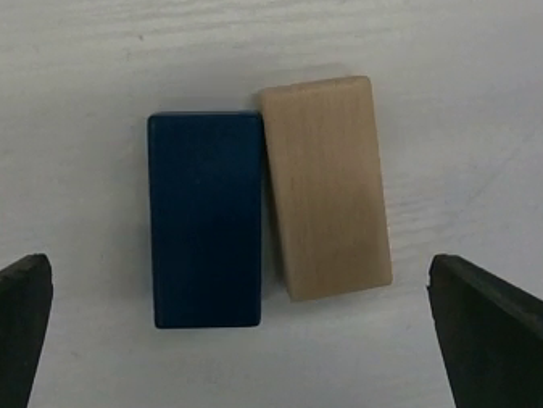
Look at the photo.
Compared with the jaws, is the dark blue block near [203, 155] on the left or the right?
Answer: Left
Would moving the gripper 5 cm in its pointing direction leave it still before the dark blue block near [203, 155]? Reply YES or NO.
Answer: NO
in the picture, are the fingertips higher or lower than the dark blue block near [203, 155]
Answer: Lower
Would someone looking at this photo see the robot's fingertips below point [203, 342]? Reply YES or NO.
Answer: NO
